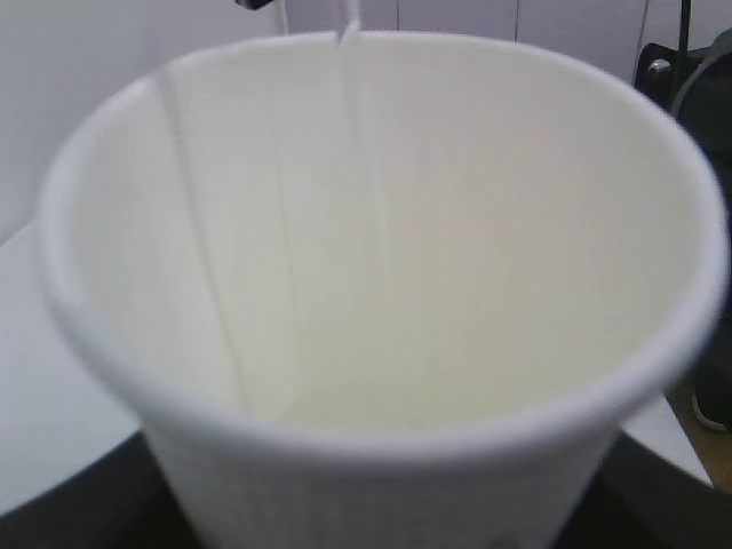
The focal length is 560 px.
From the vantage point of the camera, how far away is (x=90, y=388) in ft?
1.247

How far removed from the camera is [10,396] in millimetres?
378

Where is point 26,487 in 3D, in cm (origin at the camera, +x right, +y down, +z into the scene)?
(-18.9, 12.9, 31.6)

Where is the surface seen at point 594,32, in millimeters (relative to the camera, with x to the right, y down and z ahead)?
(435, -426, 1084)

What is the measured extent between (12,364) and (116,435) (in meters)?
0.123

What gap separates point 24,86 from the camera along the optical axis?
0.568m

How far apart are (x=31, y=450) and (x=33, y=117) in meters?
0.380

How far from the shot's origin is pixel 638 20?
1.062 metres

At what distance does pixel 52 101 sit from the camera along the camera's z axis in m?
0.596

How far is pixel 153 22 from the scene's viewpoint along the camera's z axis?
721 millimetres

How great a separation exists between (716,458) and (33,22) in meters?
1.103

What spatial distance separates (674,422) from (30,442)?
0.383 meters

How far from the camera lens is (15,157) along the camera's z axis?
570 mm

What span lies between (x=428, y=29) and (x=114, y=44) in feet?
2.052

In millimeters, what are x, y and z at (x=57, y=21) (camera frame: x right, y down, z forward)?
(-323, -246, 595)

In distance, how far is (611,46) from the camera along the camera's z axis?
1093 millimetres

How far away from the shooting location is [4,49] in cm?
54.5

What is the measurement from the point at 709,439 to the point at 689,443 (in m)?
0.747
